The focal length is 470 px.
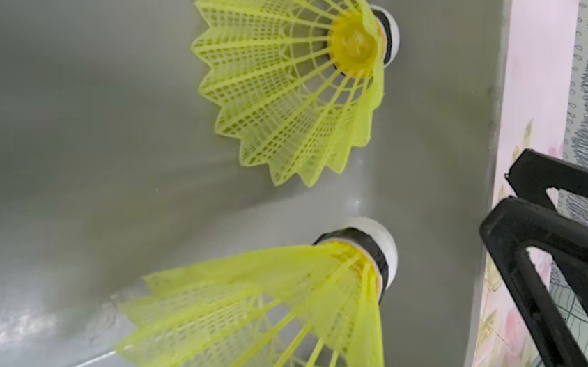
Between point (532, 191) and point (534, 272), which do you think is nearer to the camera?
point (534, 272)

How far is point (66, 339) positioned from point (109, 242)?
0.025 meters

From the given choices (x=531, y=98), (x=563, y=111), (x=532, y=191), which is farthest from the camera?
(x=563, y=111)

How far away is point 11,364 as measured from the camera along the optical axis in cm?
13.4

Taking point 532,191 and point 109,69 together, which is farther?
point 532,191

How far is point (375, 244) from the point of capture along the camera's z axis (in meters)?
0.142

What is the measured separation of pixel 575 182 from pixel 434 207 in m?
0.059

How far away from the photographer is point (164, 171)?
151 mm

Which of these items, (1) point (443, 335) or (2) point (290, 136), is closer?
(2) point (290, 136)

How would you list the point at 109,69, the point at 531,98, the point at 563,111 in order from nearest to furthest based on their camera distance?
the point at 109,69
the point at 531,98
the point at 563,111

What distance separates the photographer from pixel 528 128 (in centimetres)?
37.2

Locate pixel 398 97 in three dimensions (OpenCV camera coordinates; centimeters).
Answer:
(4.6, -3.6, 19.9)

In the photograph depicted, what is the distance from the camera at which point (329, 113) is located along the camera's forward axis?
0.549 ft

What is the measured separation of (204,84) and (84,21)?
0.119 feet

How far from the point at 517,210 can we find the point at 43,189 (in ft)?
0.428

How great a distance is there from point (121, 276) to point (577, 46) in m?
0.549

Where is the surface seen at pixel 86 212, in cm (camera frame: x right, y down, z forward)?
(-5.4, 0.7, 13.9)

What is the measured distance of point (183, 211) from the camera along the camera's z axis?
158 millimetres

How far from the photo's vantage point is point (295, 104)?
169mm

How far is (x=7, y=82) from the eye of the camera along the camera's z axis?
4.78 inches

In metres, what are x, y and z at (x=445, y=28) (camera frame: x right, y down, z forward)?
(0.062, -0.060, 0.182)

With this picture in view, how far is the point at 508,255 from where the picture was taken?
0.142 meters

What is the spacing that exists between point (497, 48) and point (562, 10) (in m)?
0.295
